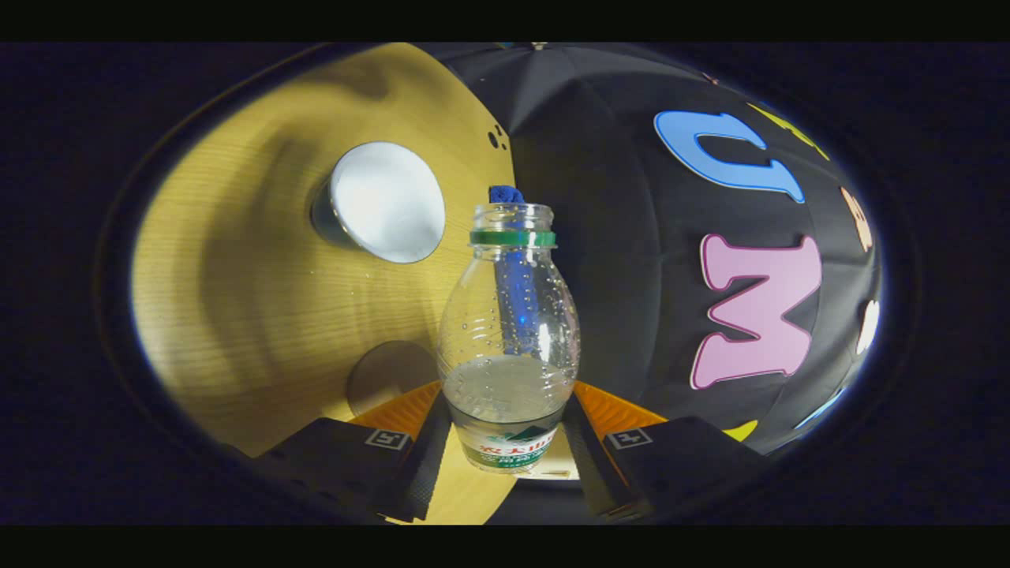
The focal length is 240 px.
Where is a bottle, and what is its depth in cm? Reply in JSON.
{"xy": [510, 318], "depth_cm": 9.1}
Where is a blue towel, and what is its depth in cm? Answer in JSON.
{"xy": [514, 274], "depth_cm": 9.2}
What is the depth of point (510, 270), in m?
0.09
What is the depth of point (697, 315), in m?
0.33
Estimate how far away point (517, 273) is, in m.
0.09
